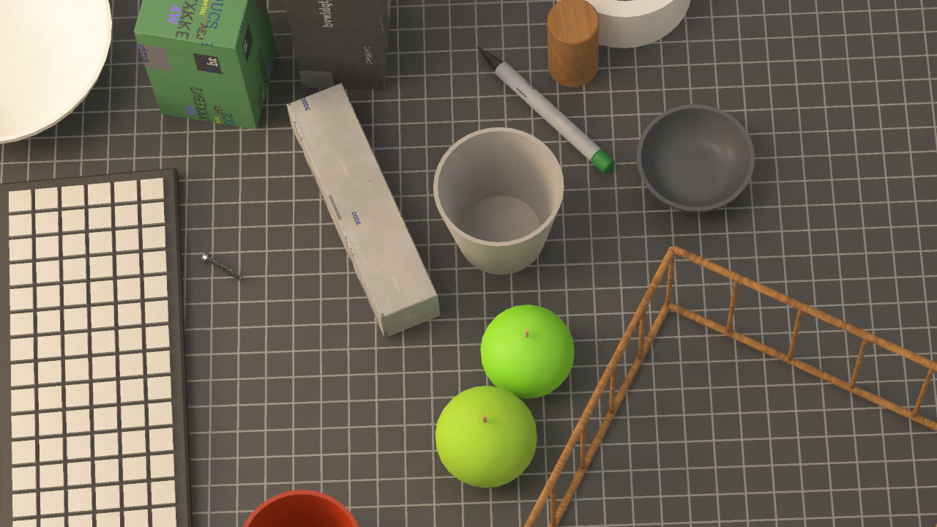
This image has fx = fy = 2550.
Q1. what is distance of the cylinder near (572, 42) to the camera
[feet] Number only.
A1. 5.9

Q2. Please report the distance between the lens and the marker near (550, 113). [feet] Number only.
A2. 6.0

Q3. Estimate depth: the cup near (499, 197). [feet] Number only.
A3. 6.0

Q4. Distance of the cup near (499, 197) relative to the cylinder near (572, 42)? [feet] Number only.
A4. 0.4

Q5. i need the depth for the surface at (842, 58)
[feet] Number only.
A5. 6.1

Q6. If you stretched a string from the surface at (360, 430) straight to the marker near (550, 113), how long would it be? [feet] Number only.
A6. 0.9

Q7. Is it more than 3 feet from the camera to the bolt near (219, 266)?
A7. Yes

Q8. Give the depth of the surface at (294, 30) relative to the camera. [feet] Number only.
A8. 5.9

